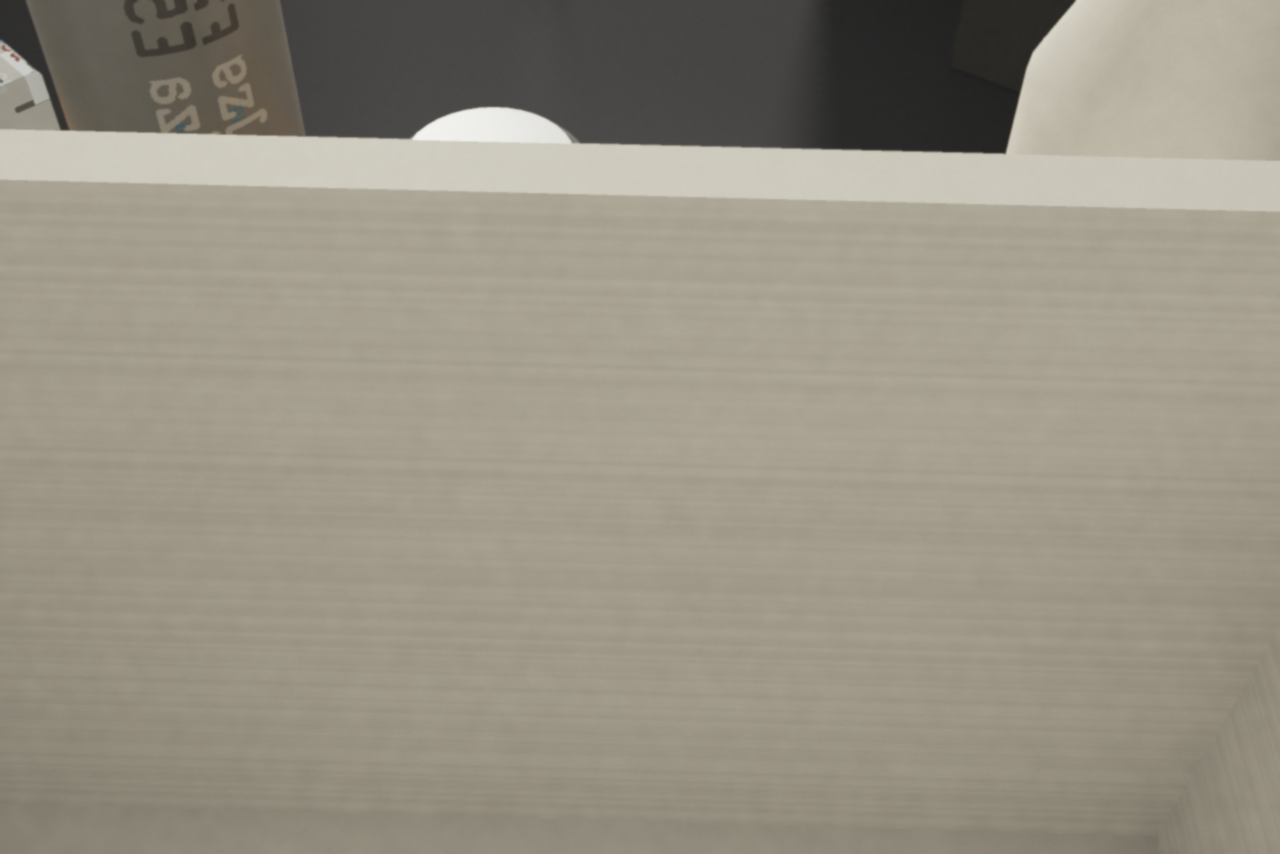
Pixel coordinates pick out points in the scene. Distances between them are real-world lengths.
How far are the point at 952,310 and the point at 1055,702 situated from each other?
0.443ft

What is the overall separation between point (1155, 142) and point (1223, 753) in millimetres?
154

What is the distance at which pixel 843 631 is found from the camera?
0.33 metres

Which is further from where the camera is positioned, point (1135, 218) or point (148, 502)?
point (148, 502)

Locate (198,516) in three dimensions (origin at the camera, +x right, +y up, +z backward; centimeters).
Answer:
(-9.2, -1.9, -30.6)

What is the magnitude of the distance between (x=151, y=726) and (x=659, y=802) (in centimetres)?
13.2

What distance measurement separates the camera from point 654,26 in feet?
6.79

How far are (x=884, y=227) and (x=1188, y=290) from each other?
55 millimetres

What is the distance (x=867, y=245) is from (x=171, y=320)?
124 mm

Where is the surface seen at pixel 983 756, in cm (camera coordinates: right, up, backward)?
(8.7, -8.3, -37.1)

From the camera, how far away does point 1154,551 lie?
0.31 metres

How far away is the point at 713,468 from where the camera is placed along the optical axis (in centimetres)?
29.1

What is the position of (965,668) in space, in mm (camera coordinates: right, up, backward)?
(75, -56, -341)

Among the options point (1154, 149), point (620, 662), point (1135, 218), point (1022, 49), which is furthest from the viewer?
point (1022, 49)

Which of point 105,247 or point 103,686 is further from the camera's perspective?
point 103,686

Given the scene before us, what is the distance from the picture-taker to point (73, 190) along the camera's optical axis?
24.2cm

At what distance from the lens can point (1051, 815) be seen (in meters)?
0.39

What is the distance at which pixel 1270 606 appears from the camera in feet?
1.05

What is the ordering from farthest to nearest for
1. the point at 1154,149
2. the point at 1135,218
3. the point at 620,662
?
the point at 620,662 > the point at 1154,149 > the point at 1135,218

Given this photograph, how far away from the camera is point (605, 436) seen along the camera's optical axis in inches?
11.20

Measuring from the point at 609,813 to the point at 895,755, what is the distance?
0.08 m

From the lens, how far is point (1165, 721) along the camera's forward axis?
35.7 centimetres

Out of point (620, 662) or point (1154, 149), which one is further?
point (620, 662)
